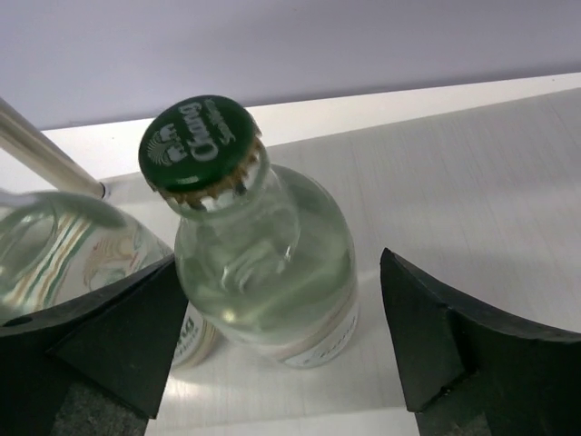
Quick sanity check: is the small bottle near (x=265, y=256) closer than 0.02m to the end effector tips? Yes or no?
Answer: no
